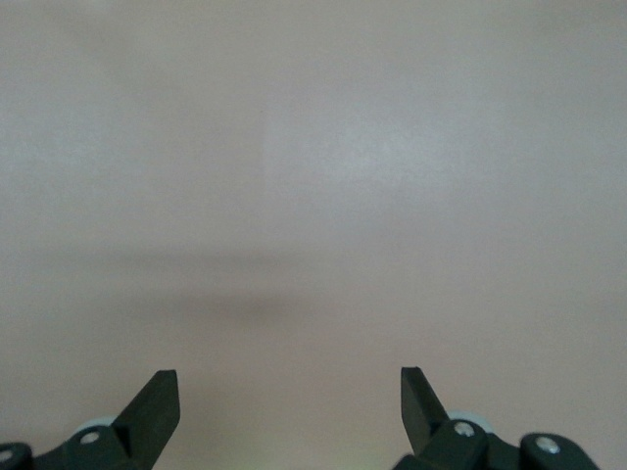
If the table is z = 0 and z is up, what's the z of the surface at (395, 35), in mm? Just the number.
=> 0
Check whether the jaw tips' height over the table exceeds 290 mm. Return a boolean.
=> True.
